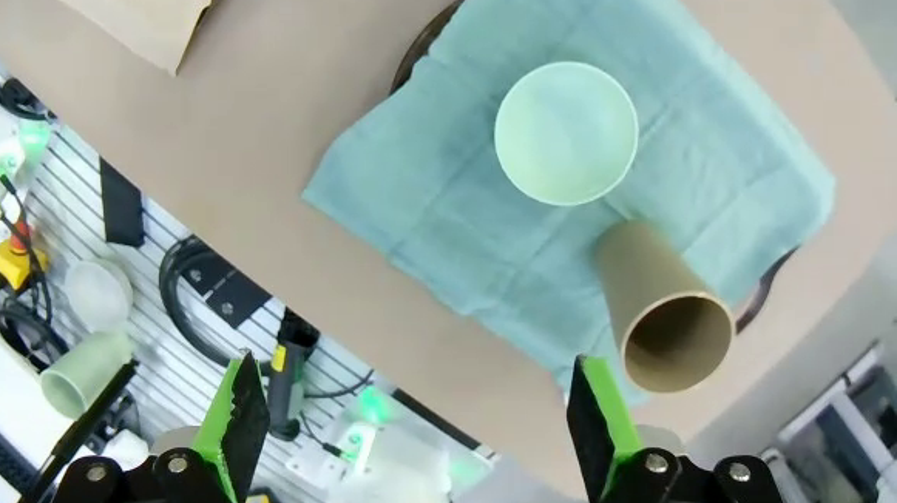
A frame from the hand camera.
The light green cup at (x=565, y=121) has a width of 11.3 centimeters.
